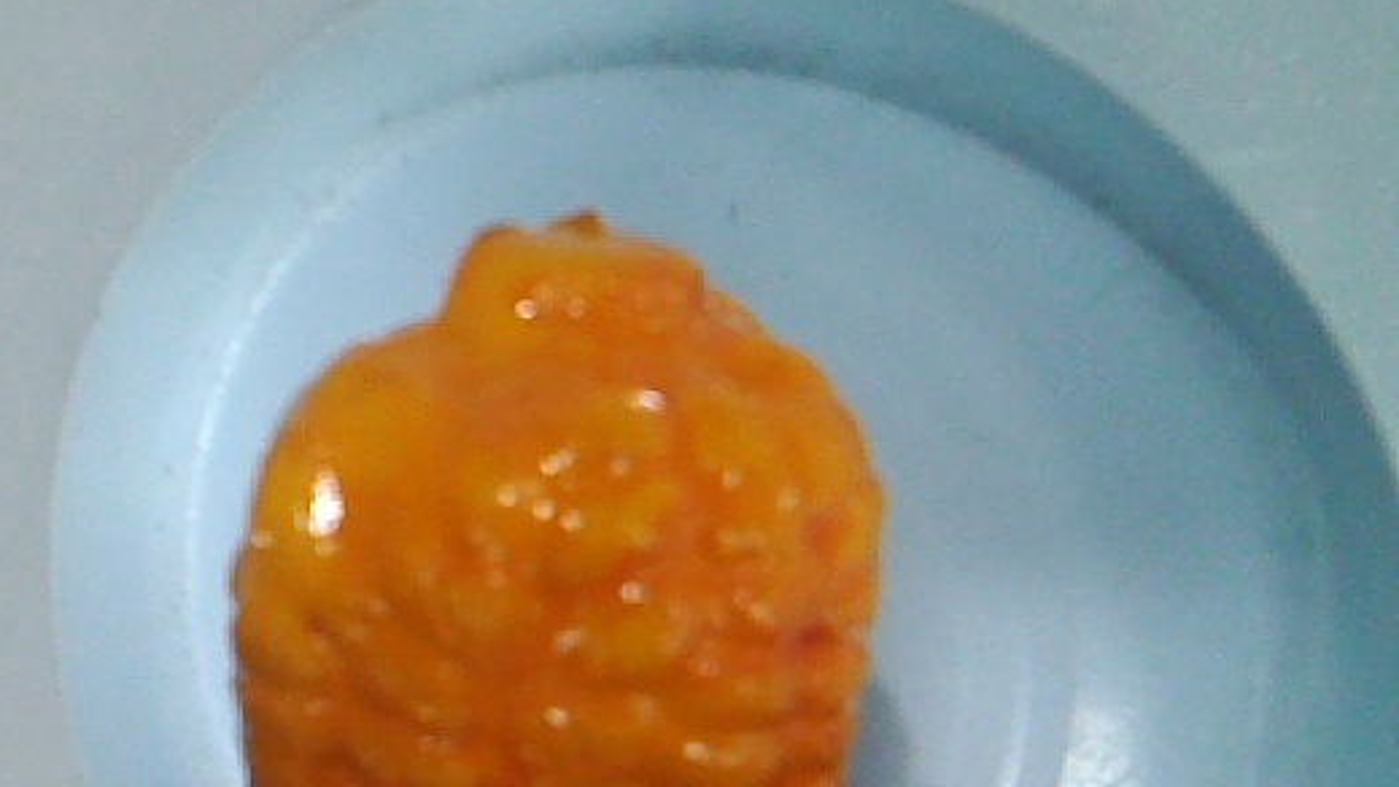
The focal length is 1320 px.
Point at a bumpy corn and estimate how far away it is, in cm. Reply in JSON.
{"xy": [556, 570], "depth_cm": 8.0}
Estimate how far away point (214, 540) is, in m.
0.217
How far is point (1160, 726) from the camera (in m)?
0.163
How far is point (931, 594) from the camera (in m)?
0.171
